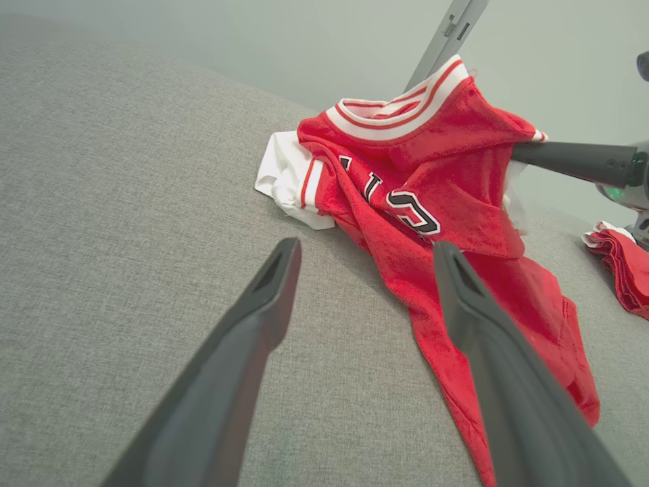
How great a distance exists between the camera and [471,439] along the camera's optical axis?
220 millimetres

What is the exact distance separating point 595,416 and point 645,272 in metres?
0.277

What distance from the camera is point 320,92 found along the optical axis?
2.304ft

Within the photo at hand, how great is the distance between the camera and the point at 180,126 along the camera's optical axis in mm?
307

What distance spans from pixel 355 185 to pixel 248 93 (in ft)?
0.739

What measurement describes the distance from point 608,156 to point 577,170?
0.056 ft

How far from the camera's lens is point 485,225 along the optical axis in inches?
8.74

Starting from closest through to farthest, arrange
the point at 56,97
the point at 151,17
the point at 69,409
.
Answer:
the point at 69,409 → the point at 56,97 → the point at 151,17

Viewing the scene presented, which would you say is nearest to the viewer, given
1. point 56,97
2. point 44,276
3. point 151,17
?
point 44,276

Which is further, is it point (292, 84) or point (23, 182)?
point (292, 84)

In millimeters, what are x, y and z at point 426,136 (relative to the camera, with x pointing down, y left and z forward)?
(-75, -72, 222)

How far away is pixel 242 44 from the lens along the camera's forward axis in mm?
637

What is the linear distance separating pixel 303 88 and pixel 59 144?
53.4 cm

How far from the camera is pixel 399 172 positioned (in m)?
0.251

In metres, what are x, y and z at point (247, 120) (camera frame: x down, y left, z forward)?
(-0.129, 0.080, 0.350)

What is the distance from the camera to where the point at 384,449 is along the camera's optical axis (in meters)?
0.207

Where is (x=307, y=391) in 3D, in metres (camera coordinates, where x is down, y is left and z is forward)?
(0.093, 0.010, 0.210)

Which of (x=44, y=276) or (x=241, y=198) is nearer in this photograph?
(x=44, y=276)

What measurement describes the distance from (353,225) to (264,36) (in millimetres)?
541

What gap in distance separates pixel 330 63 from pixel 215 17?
224mm

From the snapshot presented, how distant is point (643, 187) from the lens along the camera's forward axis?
0.530 ft

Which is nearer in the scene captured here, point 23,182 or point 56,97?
point 23,182

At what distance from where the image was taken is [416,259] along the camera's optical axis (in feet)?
0.798
